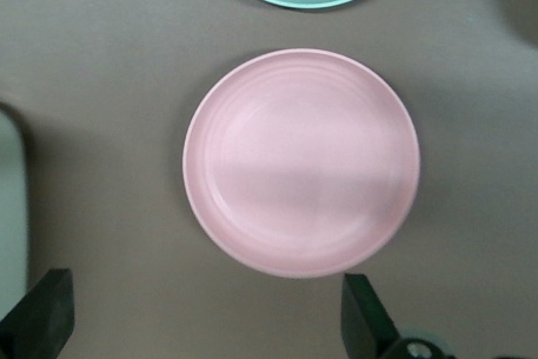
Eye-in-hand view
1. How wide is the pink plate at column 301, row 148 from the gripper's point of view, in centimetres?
20.1 cm
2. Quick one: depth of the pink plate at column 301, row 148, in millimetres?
408 mm
